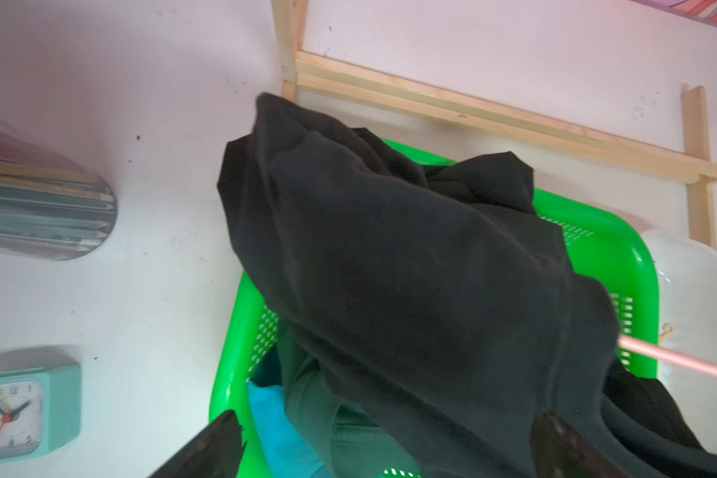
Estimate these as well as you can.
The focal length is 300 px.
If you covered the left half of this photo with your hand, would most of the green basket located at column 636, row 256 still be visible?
yes
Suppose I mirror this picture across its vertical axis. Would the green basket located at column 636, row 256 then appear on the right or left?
left
